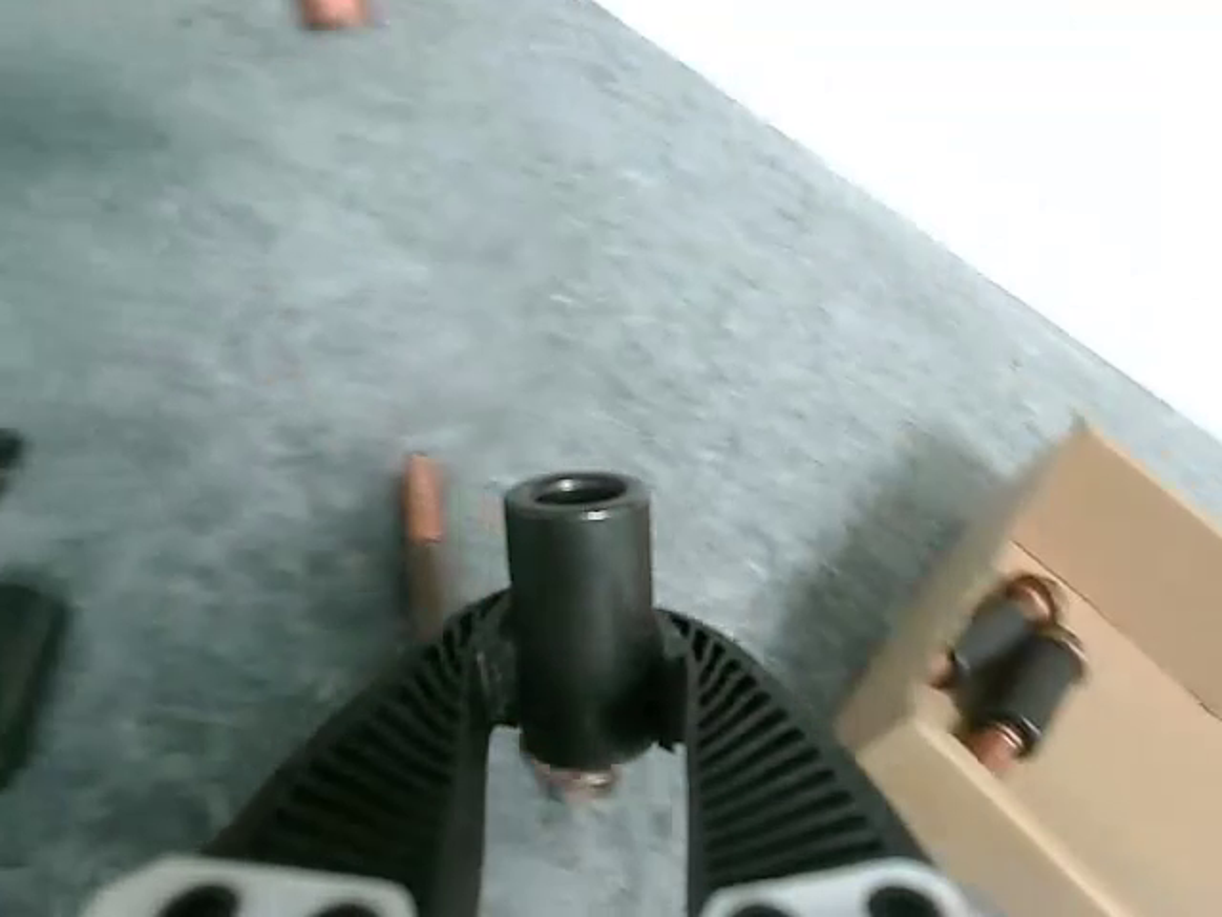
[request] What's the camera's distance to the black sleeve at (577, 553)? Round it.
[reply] Approximately 4 in.
